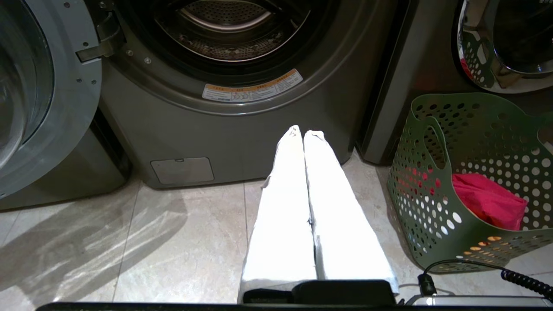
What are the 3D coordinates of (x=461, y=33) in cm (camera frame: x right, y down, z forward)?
(39.5, -26.3, 59.8)

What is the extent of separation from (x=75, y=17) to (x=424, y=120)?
0.672 metres

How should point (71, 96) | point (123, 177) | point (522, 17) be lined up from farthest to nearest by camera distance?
point (123, 177), point (522, 17), point (71, 96)

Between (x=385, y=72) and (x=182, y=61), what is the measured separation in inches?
19.40

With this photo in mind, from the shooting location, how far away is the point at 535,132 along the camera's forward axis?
63.9 centimetres

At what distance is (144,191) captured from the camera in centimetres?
87.4

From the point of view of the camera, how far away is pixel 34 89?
447 millimetres

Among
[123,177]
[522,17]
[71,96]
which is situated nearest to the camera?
[71,96]

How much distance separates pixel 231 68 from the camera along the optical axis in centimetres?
68.2

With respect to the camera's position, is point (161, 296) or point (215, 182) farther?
point (215, 182)

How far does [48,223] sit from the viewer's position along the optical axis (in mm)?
807

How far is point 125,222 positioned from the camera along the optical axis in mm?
808

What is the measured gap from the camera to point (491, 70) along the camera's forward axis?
669 mm

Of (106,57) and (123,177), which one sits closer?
(106,57)

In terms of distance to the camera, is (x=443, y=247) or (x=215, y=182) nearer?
(x=443, y=247)

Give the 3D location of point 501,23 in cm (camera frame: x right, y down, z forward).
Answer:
(48.2, -28.6, 59.9)

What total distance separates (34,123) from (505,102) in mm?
1016

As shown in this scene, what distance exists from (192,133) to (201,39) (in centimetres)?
44.9

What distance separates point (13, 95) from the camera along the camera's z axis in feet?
1.225

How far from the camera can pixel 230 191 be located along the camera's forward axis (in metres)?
0.881

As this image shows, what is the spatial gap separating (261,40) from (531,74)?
0.780 metres

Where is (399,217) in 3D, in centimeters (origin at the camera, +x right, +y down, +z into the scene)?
(34.8, 16.9, 79.4)

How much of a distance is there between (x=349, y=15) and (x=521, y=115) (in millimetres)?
486
